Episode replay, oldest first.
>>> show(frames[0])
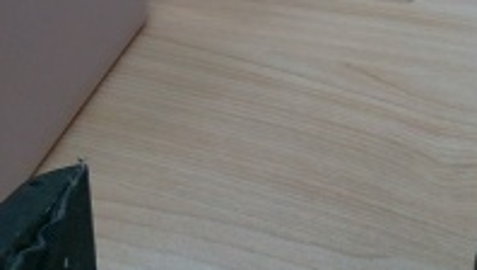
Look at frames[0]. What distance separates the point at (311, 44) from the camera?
26.0cm

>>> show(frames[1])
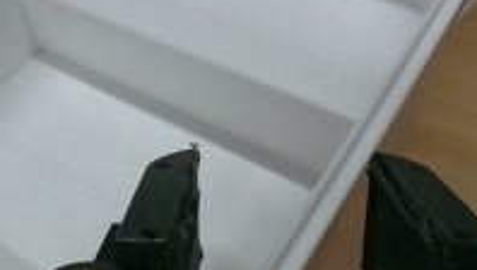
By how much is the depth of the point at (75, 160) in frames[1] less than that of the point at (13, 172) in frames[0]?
4.8cm

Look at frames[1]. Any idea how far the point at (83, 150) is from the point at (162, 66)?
3.5cm

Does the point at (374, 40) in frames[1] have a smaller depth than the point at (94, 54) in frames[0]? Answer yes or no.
yes

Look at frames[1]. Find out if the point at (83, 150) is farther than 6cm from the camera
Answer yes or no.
yes

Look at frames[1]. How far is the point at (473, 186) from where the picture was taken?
24.1cm

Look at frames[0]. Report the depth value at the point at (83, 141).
22.6cm

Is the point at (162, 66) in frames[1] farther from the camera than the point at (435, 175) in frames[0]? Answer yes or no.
no

